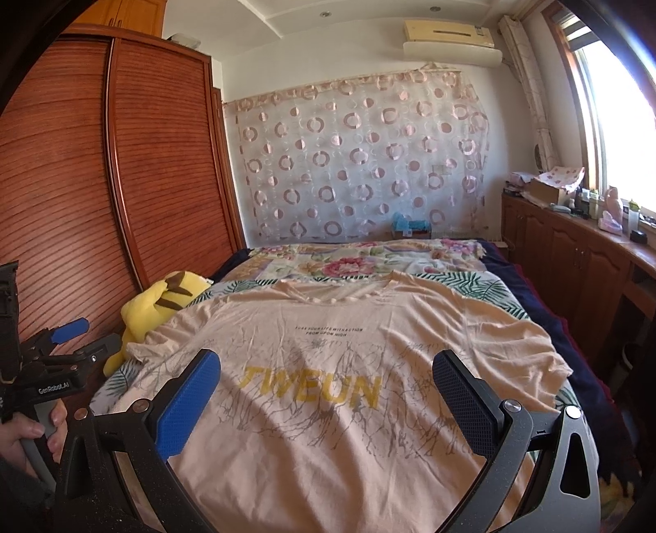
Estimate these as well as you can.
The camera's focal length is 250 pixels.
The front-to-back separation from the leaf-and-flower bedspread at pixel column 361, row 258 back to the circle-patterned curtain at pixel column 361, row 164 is 61.0 centimeters.
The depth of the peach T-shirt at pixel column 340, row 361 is 30.5 centimeters.
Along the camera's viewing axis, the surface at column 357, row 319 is 38.2 centimeters out.
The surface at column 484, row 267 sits 102.0 centimeters from the camera.
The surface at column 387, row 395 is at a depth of 24.4 centimeters.
